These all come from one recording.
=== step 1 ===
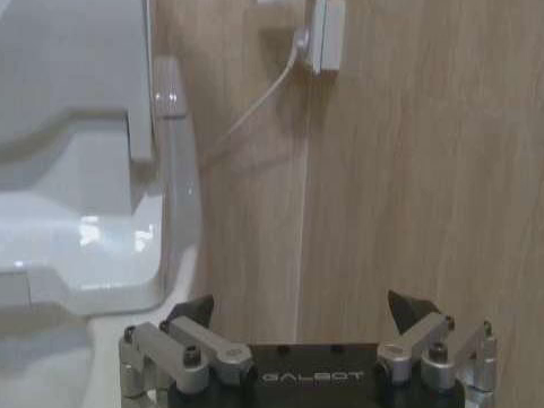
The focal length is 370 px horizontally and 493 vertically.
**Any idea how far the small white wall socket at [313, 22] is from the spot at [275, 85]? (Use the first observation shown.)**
12.0 cm

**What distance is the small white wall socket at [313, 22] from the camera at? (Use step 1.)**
58.8 cm

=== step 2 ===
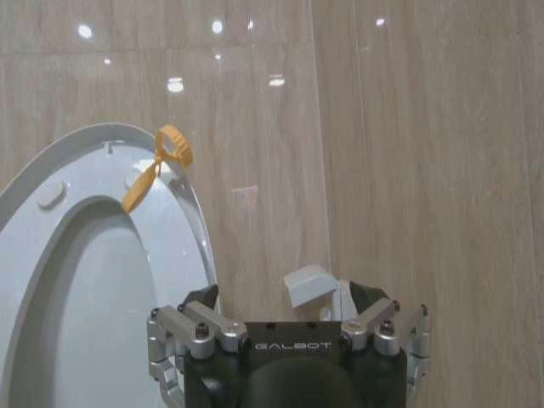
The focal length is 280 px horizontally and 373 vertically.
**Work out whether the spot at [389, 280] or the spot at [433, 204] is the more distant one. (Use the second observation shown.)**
The spot at [389, 280]

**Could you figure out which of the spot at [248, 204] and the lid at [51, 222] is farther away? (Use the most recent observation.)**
The spot at [248, 204]

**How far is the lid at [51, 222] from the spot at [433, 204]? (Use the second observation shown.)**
54.9 cm

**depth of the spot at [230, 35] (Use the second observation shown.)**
74.0 cm

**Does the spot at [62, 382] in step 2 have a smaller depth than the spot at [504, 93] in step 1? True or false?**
False

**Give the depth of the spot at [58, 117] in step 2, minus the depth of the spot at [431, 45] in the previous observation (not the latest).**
31.6 cm

